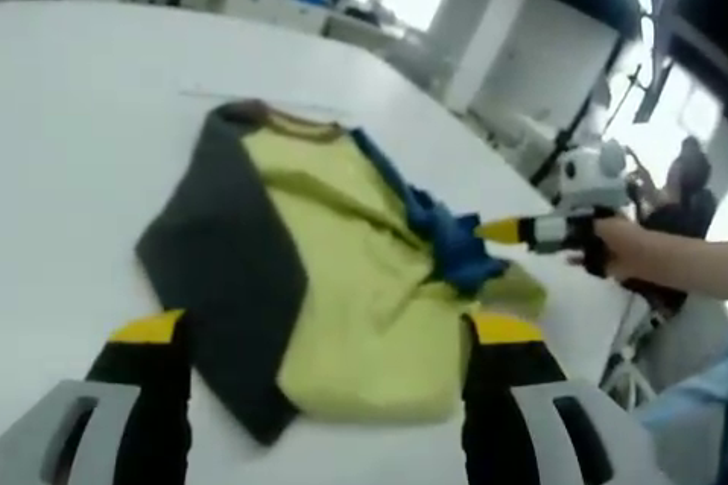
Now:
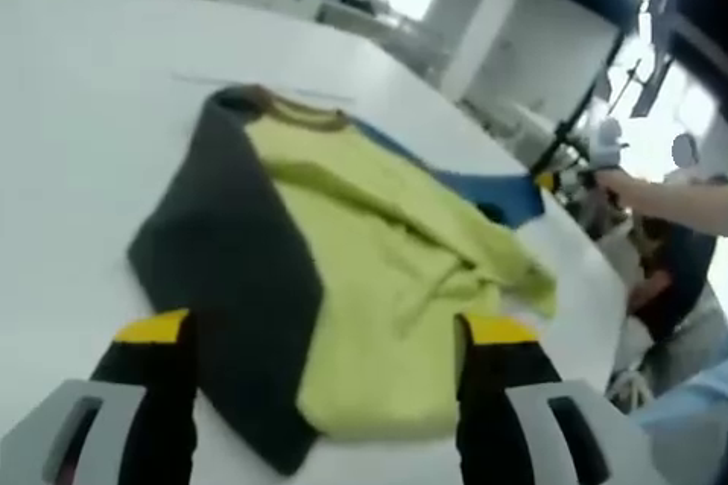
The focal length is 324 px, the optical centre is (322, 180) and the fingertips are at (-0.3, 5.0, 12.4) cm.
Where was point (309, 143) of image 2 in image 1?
[303, 154]
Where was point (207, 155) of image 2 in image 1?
[208, 164]
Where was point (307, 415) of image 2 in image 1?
[288, 395]
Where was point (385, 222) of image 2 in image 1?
[371, 227]
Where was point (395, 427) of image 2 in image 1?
[371, 411]
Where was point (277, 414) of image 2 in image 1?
[261, 392]
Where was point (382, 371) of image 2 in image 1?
[359, 360]
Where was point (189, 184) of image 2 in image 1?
[191, 191]
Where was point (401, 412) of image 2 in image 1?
[377, 397]
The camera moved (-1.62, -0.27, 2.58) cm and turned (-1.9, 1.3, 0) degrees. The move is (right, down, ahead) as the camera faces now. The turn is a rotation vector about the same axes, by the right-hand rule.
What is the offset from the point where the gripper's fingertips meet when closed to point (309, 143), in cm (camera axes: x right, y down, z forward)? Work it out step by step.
Same point in image 1: (303, 154)
Lens distortion: small
With the camera's turn undone = (303, 154) rotated by (1.9, -1.3, 0) degrees = (296, 143)
Shift in x = 296 - 309 = -13 px
Pixels from centre = 296 - 322 = -26 px
Depth = (focal length × move right - pixels from centre × move ahead) / shift = (324 × (-1.62) - (-26) × 2.58) / (-13) = (-524.88 - (-67.08)) / (-13) = -457.8 / (-13) = 35.2 cm
Right of the camera = (x - centre x) × depth / focal length = (309 - 322) × 35.2 / 324 = -1.4 cm
Down from the camera = (y - centre y) × depth / focal length = (143 - 180) × 35.2 / 324 = -4.0 cm
Offset = (right, down, depth) - fingertips = (-1.4, -4.0, 35.2) - (-0.3, 5.0, 12.4) = (-1.1, -9.0, 22.8) cm
Would the fingertips close on that exact spot? no
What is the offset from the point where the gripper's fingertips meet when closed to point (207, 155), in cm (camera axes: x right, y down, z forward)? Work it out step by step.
Same point in image 1: (208, 164)
Lens distortion: small
With the camera's turn undone = (208, 164) rotated by (1.9, -1.3, 0) degrees = (199, 153)
Shift in x = 199 - 207 = -8 px, too small to triangulate
Depth by eye ≈ 26.0 cm
Right of the camera ≈ -9.7 cm
Down from the camera ≈ -2.1 cm
Offset = (right, down, depth) - fingertips = (-9.7, -2.1, 26.0) - (-0.3, 5.0, 12.4) = (-9.4, -7.1, 13.6) cm
Would the fingertips close on that exact spot? no
